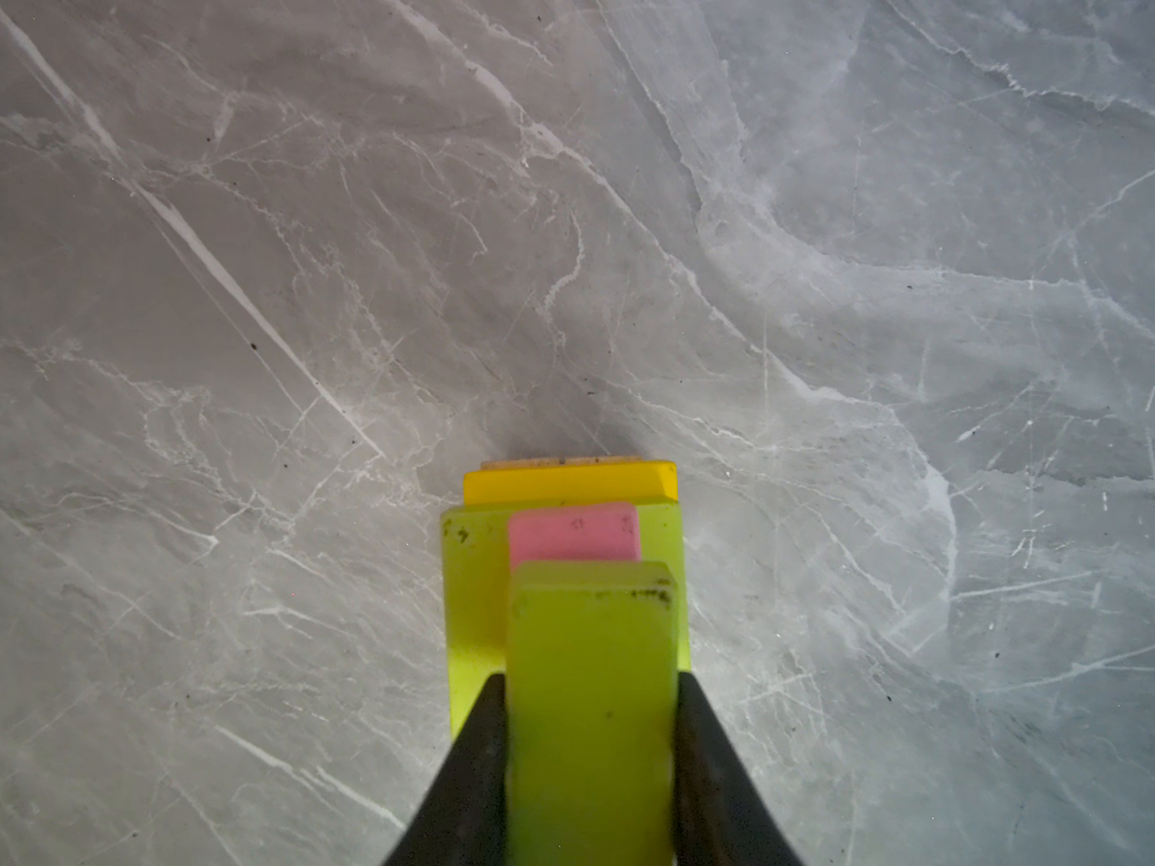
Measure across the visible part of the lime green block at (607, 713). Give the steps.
Actual size: about 2.8 cm
Edges: (508, 713), (674, 714)
Size in pixels = sqrt((674 - 508)^2 + (714 - 713)^2) = 166 px
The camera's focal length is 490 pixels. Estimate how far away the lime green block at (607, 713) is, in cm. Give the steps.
Distance from the camera = focal length * actual size / size in pixels = 490 * 2.8 / 166 = 8.3 cm
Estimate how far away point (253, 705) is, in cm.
18.7
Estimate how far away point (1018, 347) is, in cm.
20.9
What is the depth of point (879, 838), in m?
0.200
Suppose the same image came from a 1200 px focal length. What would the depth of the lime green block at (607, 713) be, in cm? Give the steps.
Distance from the camera = focal length * actual size / size in pixels = 1200 * 2.8 / 166 = 20.2 cm
